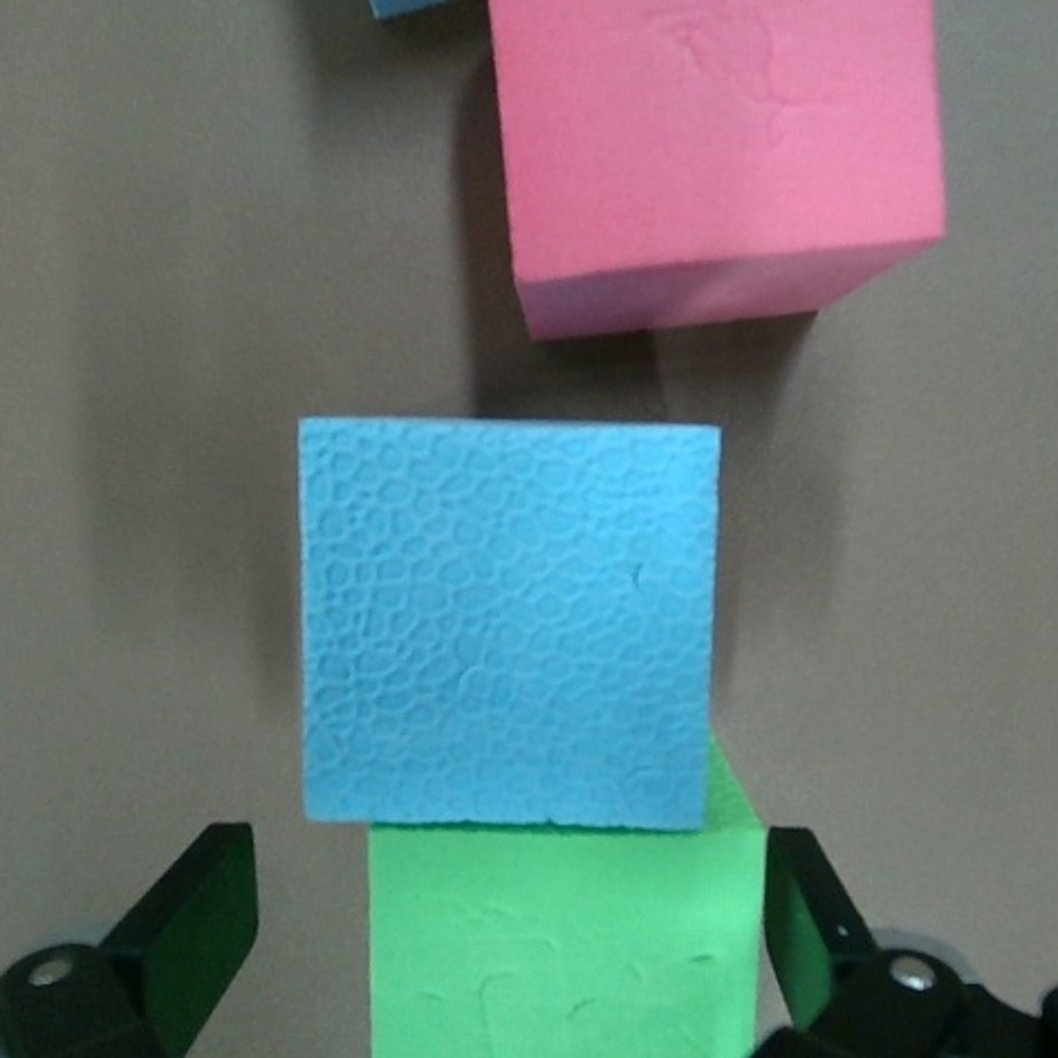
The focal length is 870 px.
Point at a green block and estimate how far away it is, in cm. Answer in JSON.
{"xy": [536, 951], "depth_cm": 13.2}
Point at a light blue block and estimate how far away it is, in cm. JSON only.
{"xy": [509, 572], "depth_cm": 12.3}
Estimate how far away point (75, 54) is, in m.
0.170
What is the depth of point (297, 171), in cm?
17.3
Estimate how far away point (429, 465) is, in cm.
12.1
